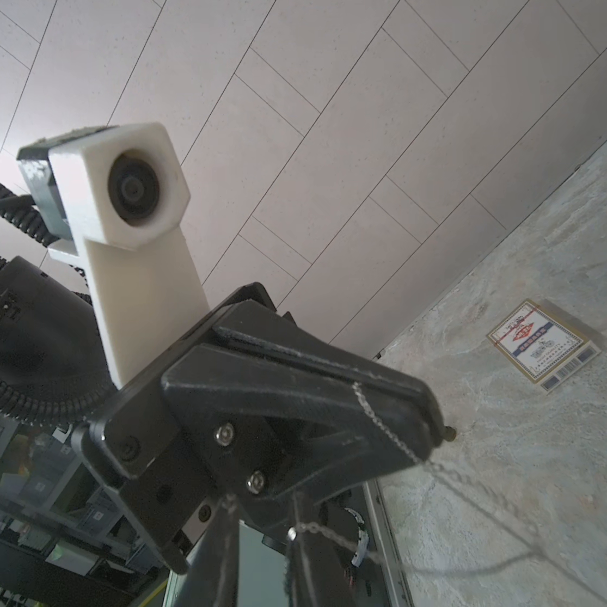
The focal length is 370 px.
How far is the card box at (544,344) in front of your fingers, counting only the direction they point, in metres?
Approx. 0.264m.
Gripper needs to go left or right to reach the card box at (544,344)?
I'm going with right.
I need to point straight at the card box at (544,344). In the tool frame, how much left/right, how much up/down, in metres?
Move the gripper 0.295m to the right and 0.123m down.
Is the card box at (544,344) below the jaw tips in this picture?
No.
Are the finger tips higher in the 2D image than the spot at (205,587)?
Yes.
